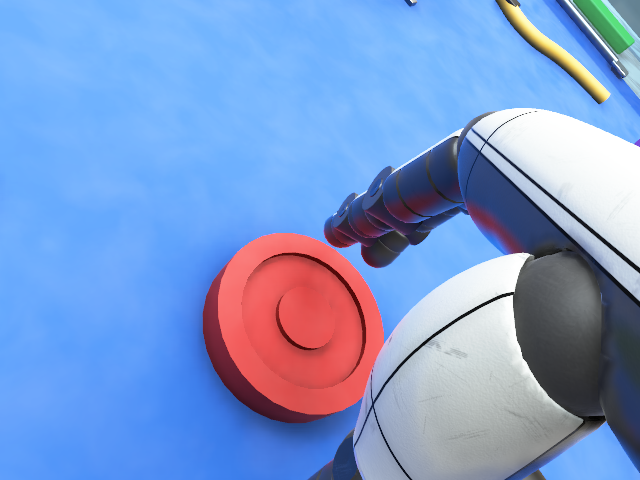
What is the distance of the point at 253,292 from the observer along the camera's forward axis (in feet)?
0.944

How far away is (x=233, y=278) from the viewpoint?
0.920 ft

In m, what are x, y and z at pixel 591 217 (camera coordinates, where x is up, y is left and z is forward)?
(0.004, -0.051, 0.099)

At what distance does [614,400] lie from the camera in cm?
8.5

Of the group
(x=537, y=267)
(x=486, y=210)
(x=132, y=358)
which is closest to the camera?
(x=537, y=267)

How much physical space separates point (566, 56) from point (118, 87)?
649 mm

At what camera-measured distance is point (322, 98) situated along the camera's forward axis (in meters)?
0.429

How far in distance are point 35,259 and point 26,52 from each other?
5.18 inches

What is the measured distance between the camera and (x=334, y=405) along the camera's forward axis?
27.7cm

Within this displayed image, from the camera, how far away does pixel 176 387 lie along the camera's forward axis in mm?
260

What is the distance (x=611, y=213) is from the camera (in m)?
0.096

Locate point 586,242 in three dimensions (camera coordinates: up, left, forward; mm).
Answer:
(0, -49, 98)

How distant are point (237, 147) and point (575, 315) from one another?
0.292 meters

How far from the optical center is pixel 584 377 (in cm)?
9.2

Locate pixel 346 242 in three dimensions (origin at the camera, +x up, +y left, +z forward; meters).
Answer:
(-0.001, -0.014, 0.272)

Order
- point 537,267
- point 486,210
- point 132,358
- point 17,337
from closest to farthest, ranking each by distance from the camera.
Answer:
point 537,267 < point 486,210 < point 17,337 < point 132,358

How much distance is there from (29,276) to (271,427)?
0.461ft

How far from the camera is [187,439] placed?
25.2 cm

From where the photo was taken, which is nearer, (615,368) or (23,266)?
(615,368)

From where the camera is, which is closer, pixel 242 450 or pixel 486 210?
pixel 486 210

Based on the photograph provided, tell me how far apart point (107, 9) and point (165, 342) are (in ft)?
0.757

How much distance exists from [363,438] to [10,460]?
0.165 m

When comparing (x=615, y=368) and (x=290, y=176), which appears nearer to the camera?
(x=615, y=368)
